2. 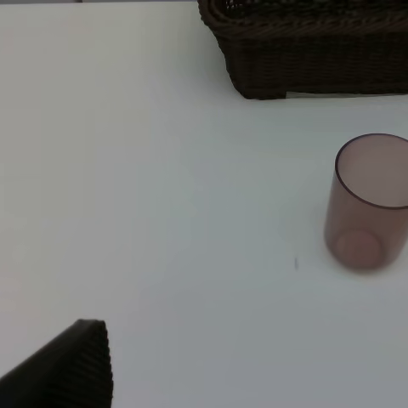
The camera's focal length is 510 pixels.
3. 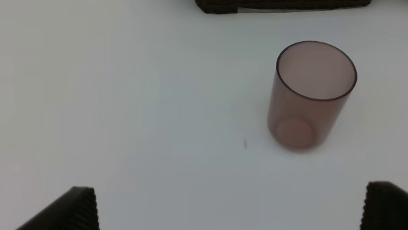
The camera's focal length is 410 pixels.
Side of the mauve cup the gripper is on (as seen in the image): left
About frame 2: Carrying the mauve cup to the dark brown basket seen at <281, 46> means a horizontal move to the left in the frame.
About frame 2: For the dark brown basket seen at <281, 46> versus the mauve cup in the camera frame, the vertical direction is up.
